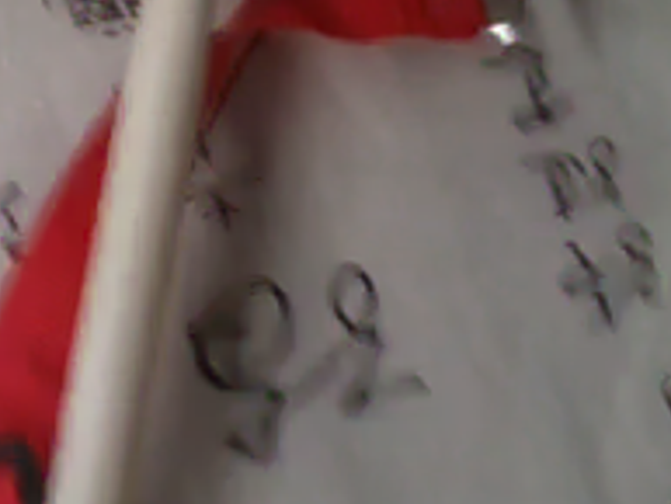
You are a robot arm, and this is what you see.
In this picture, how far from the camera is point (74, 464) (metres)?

0.268 metres

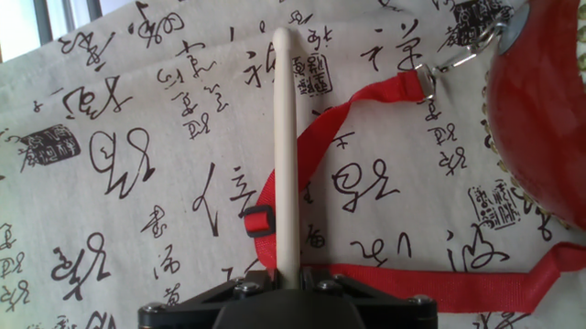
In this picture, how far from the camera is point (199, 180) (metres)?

0.286 metres

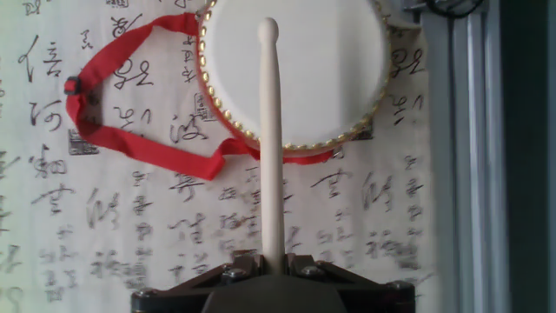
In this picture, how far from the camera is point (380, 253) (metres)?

0.452 metres

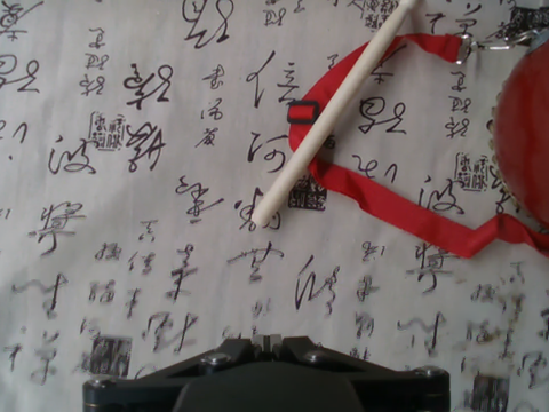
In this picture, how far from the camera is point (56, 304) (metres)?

0.407 metres

